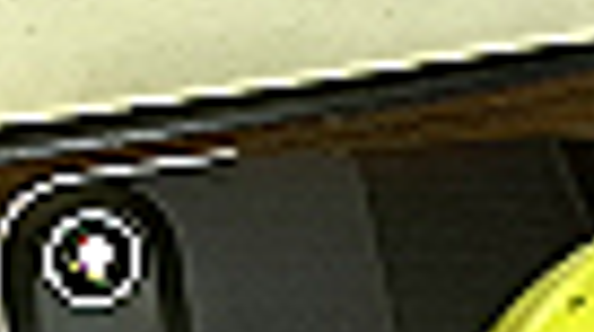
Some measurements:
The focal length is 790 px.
Need the closer of the point at (406, 65) and the point at (572, 240) to the camera.
A) the point at (572, 240) B) the point at (406, 65)
Answer:
A) the point at (572, 240)
Distance from camera to the point at (458, 65): does it exceed 60 centimetres?
A) Yes B) No
Answer:
A) Yes
The point at (563, 4) is how far from the camera?
A) 289.7 centimetres B) 165.2 centimetres C) 94.1 centimetres D) 508.3 centimetres
Answer:
C) 94.1 centimetres
